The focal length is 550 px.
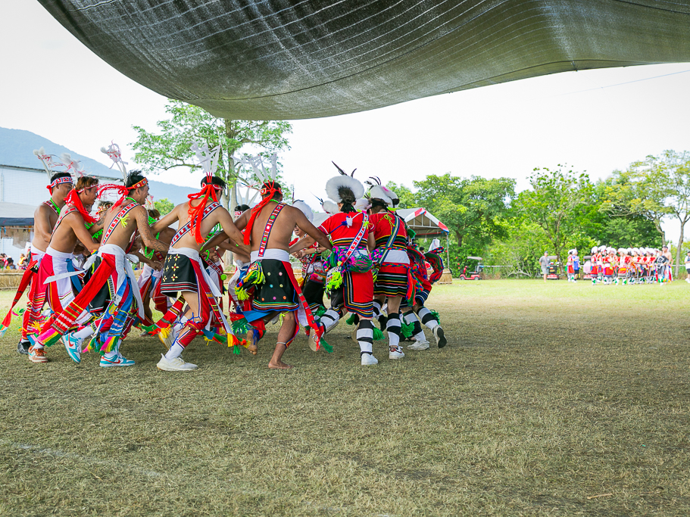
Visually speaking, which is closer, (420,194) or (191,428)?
(191,428)

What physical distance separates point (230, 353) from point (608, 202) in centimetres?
3140

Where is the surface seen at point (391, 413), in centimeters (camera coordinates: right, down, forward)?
(28, 93, 330)

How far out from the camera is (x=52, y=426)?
299 cm

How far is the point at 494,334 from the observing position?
22.9ft

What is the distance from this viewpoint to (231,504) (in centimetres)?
204

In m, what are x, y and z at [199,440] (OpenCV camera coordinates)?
(-0.74, 0.92, 2.79)

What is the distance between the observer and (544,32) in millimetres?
6221

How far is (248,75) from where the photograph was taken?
6.94 metres

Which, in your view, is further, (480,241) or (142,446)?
(480,241)

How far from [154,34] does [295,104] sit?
261 centimetres

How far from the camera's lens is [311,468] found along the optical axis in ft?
7.87

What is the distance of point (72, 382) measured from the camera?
4.14 meters

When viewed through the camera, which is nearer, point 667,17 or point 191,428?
point 191,428

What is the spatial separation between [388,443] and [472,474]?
52 centimetres

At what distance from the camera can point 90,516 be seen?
1.94 meters

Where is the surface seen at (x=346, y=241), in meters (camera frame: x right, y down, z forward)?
(0.02, -0.17, 5.20)

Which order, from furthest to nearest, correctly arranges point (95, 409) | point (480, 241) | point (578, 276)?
point (480, 241)
point (578, 276)
point (95, 409)

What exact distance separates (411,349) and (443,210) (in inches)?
1123

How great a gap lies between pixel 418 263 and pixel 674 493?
4.08 m

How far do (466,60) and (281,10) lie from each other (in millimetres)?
2590

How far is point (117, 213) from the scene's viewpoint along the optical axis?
4.95 metres

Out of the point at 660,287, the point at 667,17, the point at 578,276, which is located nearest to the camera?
the point at 667,17
